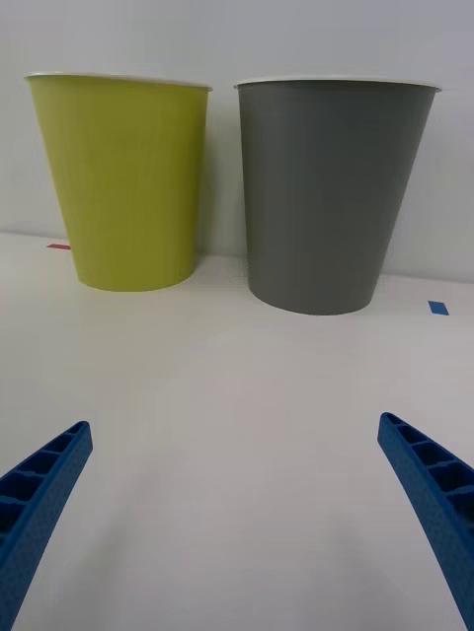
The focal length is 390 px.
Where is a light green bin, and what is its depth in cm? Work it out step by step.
Position in the image: (127, 182)
Edges: (101, 289), (119, 78)
Size in pixels = sqrt((119 - 101)^2 + (289 - 78)^2) = 212 px
Physical size: about 23.1 cm
Depth = focal length * physical size / size in pixels = 390 * 23.1 / 212 = 42.5 cm
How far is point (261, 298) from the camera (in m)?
0.466
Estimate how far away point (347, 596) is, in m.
0.176
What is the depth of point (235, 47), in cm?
47.6
